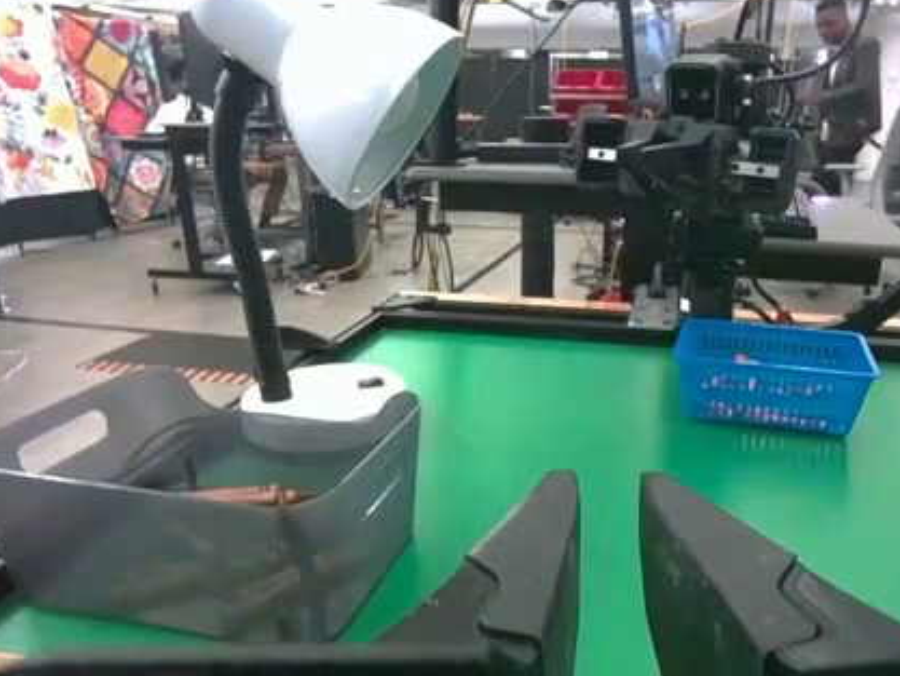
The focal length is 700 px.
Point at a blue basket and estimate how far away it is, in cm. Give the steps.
Position in the image: (769, 374)
Endpoints: (679, 365), (868, 386)
Apparent size = sqrt((868 - 679)^2 + (386 - 365)^2) = 190 px
True size: about 13.9 cm
Depth = focal length * true size / apparent size = 700 * 13.9 / 190 = 51.2 cm
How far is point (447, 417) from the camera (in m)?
0.572
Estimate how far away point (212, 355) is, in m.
3.275
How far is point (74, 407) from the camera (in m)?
0.391
